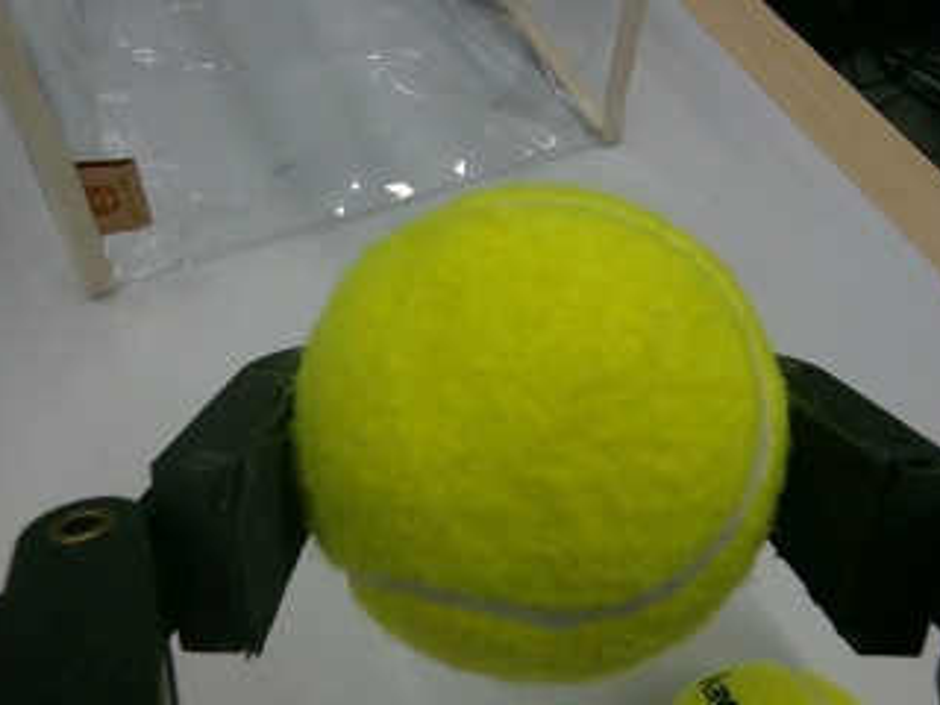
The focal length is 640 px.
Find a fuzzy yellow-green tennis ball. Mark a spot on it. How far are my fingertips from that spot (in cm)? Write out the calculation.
Where the fingertips would meet: at (522, 389), depth ≈ 11.2 cm
Fuzzy yellow-green tennis ball: at (539, 389), depth ≈ 6.9 cm
Ahead = object depth - fingertip depth = 6.9 - 11.2 = -4.3 cm
Right of the fingertips ≈ -0.2 cm
Down from the fingertips ≈ -0.2 cm
Straight-line distance = √(ahead² + right² + down²) = √((-4.3)² + (-0.2)² + (-0.2)²) = 4.3 cm
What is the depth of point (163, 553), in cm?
6.7
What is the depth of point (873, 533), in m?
0.070
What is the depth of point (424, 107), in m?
0.317
